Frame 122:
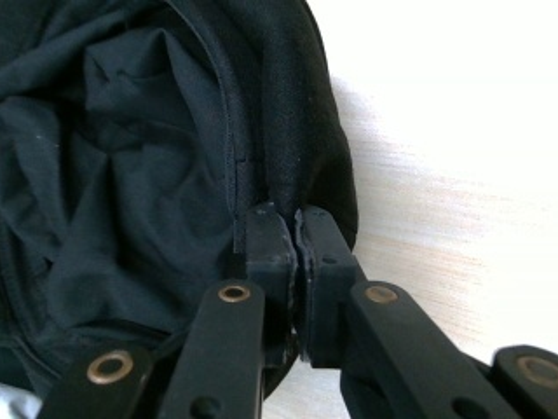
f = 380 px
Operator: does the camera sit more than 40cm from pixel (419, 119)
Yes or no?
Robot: No.
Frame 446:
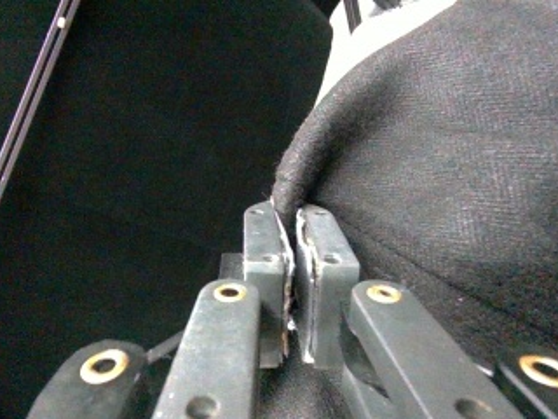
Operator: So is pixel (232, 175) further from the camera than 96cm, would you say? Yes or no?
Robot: Yes.
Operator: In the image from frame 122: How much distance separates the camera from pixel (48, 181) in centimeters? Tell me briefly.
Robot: The camera is 20.1cm from pixel (48, 181).
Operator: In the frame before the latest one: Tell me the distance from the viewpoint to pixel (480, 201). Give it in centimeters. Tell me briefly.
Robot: 16.6cm, roughly.
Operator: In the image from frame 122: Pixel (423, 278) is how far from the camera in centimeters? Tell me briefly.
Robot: Maybe 17.1cm.
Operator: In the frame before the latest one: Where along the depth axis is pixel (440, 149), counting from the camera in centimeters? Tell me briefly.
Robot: Roughly 17.2cm from the viewpoint.
